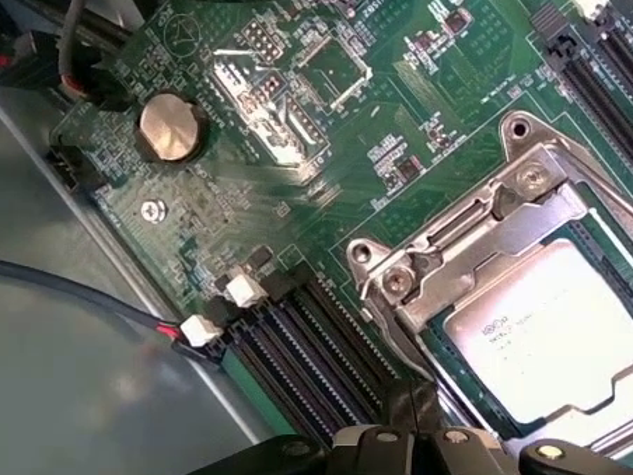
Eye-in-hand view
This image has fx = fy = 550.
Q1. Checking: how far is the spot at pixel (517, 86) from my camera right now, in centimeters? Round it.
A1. Maybe 14 centimetres.

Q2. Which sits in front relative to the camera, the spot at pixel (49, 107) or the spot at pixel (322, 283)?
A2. The closer one is the spot at pixel (322, 283).

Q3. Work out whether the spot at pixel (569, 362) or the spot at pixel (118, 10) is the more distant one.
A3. The spot at pixel (118, 10) is deeper.

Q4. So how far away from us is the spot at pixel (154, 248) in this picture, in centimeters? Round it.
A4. About 19 centimetres from the camera.

